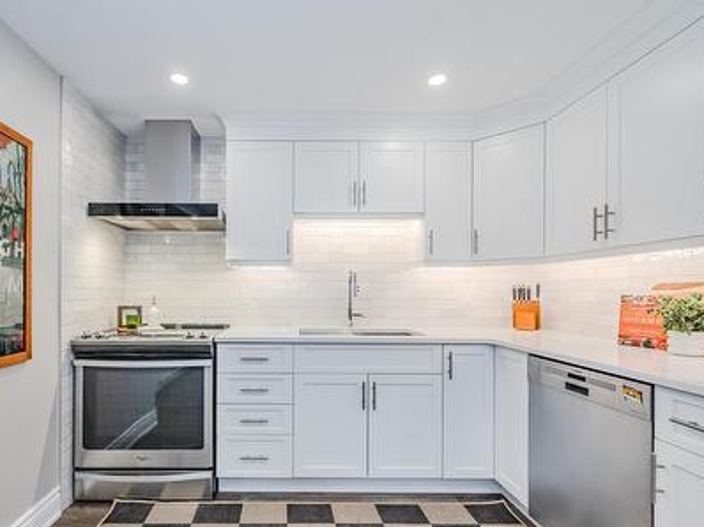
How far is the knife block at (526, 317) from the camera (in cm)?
317.6
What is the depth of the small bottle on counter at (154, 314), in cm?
341.2
